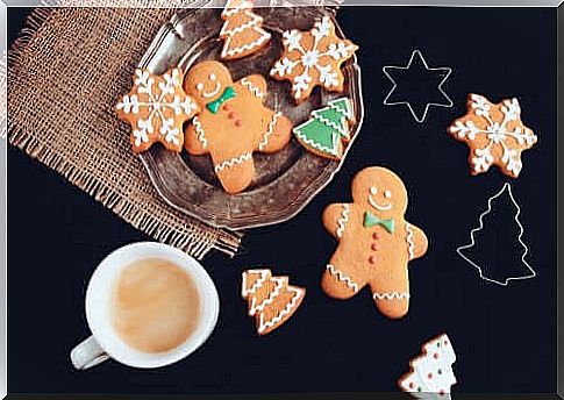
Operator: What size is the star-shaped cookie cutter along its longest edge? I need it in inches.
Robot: ~2.2 inches
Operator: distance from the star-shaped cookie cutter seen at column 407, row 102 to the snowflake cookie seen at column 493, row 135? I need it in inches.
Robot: ~2.7 inches
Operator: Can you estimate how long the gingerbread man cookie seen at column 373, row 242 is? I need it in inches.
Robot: ~4.2 inches
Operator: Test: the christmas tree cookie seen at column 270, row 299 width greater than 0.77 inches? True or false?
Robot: true
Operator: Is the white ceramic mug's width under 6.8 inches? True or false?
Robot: true
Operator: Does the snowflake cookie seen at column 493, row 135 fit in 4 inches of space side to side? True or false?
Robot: true
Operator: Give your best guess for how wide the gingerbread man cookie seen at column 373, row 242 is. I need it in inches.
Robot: ~2.5 inches
